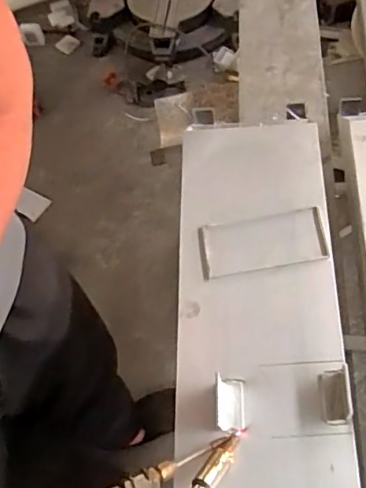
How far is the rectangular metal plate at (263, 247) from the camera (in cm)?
52.5
